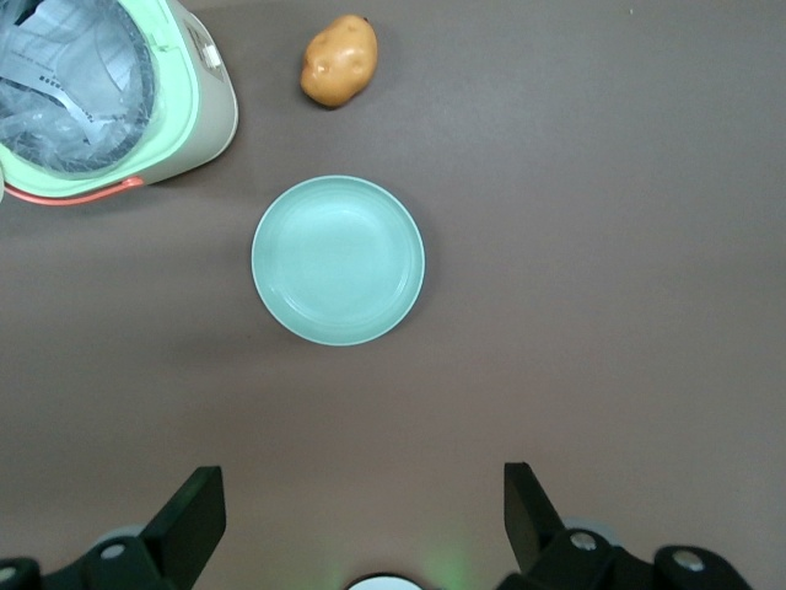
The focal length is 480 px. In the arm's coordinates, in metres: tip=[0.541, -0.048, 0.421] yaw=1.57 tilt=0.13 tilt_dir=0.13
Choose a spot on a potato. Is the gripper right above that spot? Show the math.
Potato: pixel (339, 60)
Spot straight below the gripper: (385, 250)
Offset right in the image ≈ -0.039 m
Offset up in the image ≈ 0.196 m
Image right, in the arm's axes = (cos(yaw), sin(yaw)) = (cos(1.57), sin(1.57)) = (0.001, 1.000)
Image up, in the arm's axes = (-sin(yaw), cos(yaw)) = (-1.000, 0.001)
Move = offset right × image right + offset up × image up = -0.039 × (0.001, 1.000) + 0.196 × (-1.000, 0.001) = (-0.196, -0.039) m
New position = tip + move = (0.541, -0.048) + (-0.196, -0.039) = (0.345, -0.087) m
Distance to move = √((-0.196)² + (-0.039)²) = 0.200 m
Lined up (within 0.02 m)? 0.200 ≥ 0.02, so no
